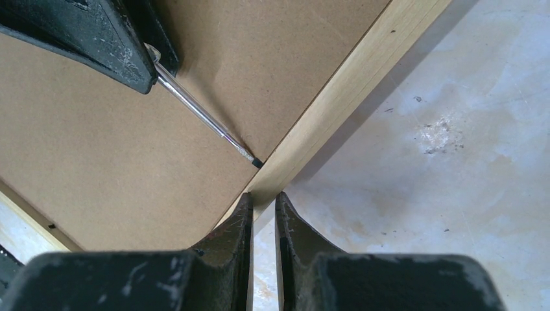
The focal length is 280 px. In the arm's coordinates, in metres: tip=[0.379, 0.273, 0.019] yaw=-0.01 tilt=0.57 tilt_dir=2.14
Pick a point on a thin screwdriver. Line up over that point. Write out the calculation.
Thin screwdriver: at (167, 80)
Where the gripper would land: (273, 188)
Offset right in the image ~ -0.042 m
Offset up in the image ~ 0.059 m
Image right, in the arm's axes = (cos(yaw), sin(yaw)) = (cos(-0.01), sin(-0.01)) = (1.000, -0.010)
Image up, in the arm's axes = (-sin(yaw), cos(yaw)) = (0.010, 1.000)
Move = offset right * image right + offset up * image up = -0.042 * (1.000, -0.010) + 0.059 * (0.010, 1.000) = (-0.041, 0.059) m
New position = tip + move = (0.379, 0.273) + (-0.041, 0.059) = (0.338, 0.332) m
Distance to move = sqrt((-0.041)**2 + 0.059**2) = 0.072 m
Lined up before moving (within 0.02 m)? 0.072 >= 0.02, so no
